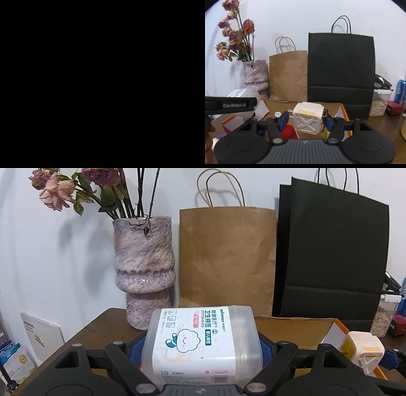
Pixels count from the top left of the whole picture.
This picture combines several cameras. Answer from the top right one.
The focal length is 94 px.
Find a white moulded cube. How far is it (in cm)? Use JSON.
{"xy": [308, 118], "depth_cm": 11.9}
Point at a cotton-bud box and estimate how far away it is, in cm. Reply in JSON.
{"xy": [242, 93], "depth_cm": 16.6}
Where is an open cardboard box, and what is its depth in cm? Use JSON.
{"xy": [343, 109], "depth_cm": 27.1}
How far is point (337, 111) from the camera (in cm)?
32.7
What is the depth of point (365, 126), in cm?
7.1
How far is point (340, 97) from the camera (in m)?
0.328
